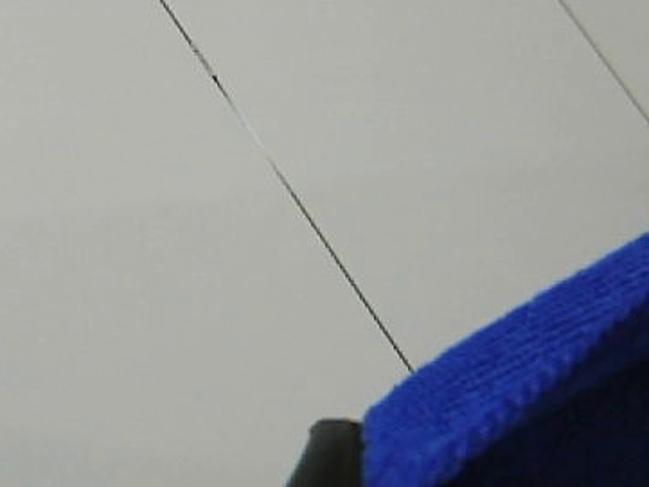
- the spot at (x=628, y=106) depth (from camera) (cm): 97
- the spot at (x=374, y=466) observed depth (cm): 10
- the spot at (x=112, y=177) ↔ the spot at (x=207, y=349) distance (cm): 20
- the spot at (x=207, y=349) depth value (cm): 86
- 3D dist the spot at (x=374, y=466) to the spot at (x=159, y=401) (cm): 77
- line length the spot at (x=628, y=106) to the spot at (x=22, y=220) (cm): 65
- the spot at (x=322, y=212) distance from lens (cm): 91
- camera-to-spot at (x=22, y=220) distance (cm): 87
